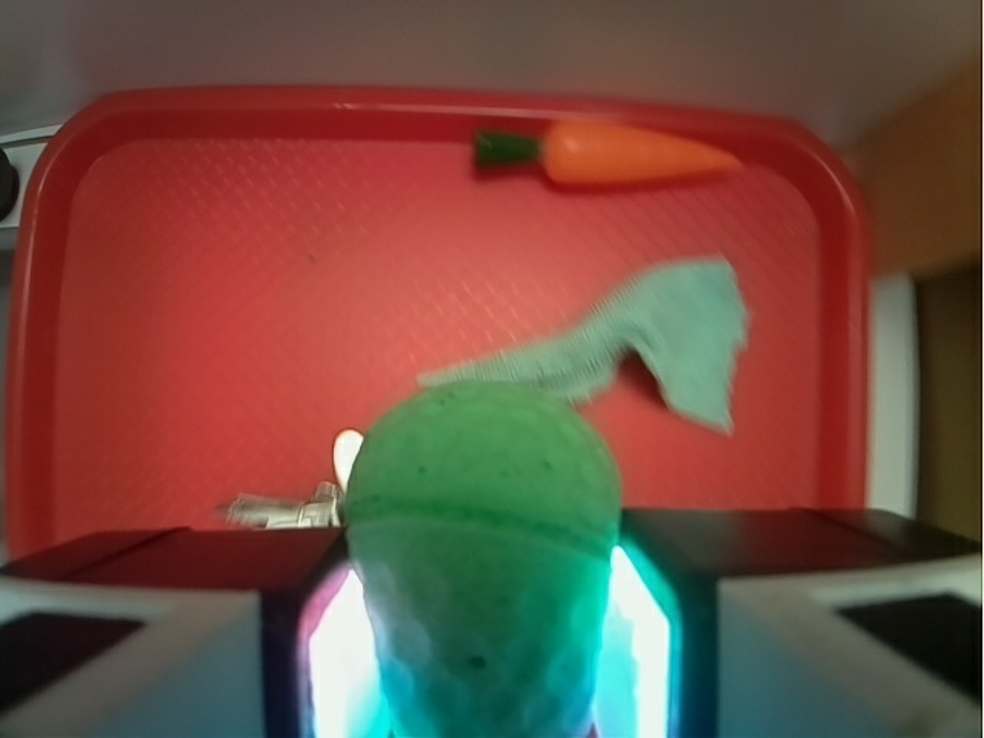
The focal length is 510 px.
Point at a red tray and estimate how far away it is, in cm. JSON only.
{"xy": [248, 262], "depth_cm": 24.8}
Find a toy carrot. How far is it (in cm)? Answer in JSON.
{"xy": [575, 152], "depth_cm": 23.7}
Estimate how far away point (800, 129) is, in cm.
24.6
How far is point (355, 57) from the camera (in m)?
0.222
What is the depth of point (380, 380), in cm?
24.8
